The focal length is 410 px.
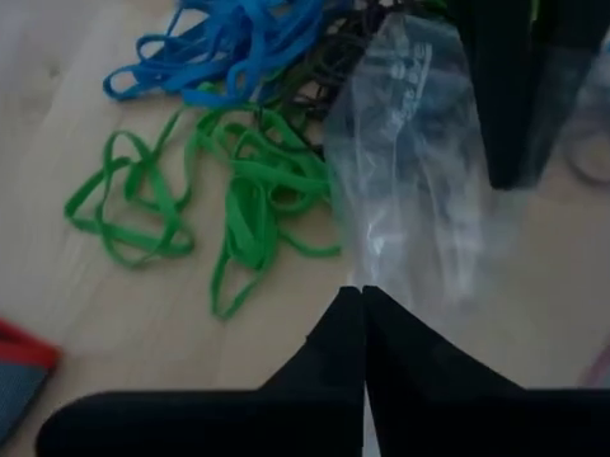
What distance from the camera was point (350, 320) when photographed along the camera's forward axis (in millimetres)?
82

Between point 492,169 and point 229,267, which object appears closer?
point 492,169

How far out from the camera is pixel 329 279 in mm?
177

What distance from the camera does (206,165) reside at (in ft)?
0.687

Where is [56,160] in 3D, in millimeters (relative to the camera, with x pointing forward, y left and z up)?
(222, 129, 36)

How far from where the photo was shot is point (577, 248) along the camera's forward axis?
0.170 m

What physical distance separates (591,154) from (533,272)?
0.071 metres

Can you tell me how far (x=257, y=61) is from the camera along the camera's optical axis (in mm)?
210

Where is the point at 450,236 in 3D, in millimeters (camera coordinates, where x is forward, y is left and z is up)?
(176, -64, -4)

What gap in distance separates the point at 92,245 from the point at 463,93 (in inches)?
7.45

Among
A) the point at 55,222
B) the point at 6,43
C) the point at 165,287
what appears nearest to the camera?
the point at 165,287

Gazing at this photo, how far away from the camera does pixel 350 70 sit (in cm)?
21.0

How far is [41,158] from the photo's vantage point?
224 mm

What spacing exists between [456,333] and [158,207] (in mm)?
145

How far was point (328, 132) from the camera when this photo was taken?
0.650 ft

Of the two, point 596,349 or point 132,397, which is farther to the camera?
point 596,349

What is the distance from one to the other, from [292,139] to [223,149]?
0.035m

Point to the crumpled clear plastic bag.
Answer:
(414,178)
